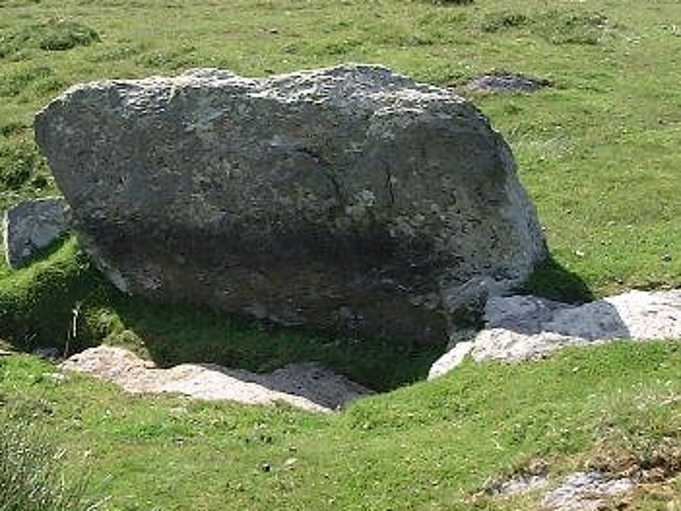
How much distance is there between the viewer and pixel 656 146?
2392 centimetres

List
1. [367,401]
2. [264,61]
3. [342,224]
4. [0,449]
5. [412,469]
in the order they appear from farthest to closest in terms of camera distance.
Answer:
[264,61] > [342,224] > [367,401] > [412,469] > [0,449]

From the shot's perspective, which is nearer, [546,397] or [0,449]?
[0,449]

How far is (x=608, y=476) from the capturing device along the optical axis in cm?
1107

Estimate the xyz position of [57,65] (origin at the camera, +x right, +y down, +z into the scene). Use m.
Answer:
(-8.45, -5.67, 33.81)

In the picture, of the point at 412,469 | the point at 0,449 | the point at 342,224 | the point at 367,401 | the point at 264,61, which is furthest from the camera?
the point at 264,61

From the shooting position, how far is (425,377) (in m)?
16.3

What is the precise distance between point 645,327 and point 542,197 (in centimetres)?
626

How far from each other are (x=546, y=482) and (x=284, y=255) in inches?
307

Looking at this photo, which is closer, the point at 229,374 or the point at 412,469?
the point at 412,469

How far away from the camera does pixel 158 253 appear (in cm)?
1881

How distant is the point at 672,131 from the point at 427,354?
1064 centimetres

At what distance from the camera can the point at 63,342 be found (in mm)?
18764

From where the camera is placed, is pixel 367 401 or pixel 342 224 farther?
pixel 342 224

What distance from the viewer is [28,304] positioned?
1907cm

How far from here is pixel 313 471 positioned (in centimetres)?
1245

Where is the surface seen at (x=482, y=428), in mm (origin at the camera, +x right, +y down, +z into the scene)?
(1577, 1928, 13063)

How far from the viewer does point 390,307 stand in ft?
57.9

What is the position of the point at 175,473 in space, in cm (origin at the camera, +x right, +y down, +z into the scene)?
(-181, 238, 1260)

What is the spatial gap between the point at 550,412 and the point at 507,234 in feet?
16.4

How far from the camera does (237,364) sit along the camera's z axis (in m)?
17.4

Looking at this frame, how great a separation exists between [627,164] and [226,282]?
8975 millimetres

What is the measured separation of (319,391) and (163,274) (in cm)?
390
